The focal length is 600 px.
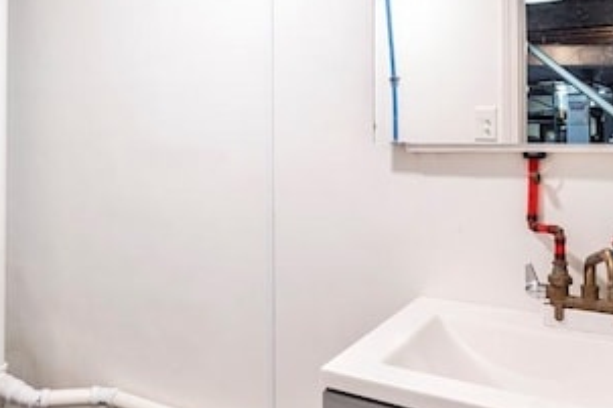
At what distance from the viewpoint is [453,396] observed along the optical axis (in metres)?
0.91

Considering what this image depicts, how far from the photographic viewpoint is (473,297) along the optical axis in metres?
1.35

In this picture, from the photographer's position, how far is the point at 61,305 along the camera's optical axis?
193 centimetres

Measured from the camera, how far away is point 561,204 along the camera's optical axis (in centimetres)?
126

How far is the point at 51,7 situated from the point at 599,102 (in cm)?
160

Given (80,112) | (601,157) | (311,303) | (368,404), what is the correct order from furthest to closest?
(80,112)
(311,303)
(601,157)
(368,404)

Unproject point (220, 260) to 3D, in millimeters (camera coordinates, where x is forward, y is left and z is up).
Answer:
(1625, 239, -148)

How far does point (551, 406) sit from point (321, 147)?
0.76m

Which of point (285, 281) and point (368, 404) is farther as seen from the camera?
point (285, 281)

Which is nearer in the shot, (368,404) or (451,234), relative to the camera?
(368,404)

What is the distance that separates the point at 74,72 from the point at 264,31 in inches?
28.2

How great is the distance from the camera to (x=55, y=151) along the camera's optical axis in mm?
1891

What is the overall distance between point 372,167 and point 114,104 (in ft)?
2.73

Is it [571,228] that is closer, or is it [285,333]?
[571,228]

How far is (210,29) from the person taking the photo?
157 centimetres

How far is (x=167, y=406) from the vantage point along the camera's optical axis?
172 cm

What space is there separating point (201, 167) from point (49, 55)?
726 mm

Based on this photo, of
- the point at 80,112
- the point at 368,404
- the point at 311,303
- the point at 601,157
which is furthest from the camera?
the point at 80,112

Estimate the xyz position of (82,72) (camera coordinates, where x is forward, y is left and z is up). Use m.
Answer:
(1.81, 0.71, 0.42)

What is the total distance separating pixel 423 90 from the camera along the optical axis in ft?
4.44

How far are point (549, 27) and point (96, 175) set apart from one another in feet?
4.25

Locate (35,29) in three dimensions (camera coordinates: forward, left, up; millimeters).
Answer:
(1897, 918, 590)

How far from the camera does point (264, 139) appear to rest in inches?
60.2
